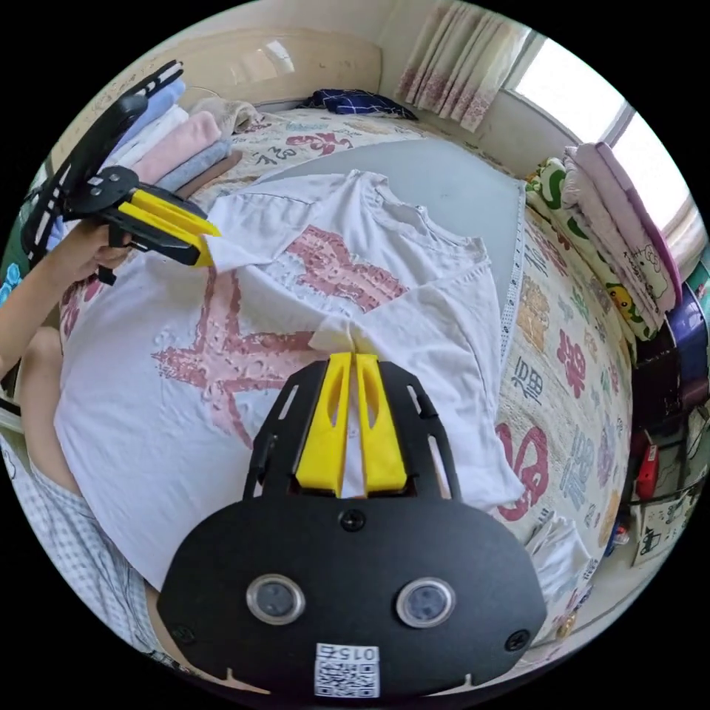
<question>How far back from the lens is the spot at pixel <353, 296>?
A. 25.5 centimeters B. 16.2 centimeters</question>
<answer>A. 25.5 centimeters</answer>
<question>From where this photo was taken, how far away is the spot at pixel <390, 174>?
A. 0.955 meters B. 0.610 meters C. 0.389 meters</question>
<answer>C. 0.389 meters</answer>
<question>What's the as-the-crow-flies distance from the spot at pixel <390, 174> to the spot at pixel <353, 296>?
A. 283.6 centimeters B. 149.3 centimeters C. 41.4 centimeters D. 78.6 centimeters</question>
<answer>C. 41.4 centimeters</answer>
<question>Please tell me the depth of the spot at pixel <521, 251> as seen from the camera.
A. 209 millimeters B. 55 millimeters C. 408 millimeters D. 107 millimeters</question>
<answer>C. 408 millimeters</answer>
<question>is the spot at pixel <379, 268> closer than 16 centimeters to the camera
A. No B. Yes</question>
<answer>A. No</answer>
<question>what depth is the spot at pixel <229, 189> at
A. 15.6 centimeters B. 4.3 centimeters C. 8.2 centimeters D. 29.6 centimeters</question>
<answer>D. 29.6 centimeters</answer>
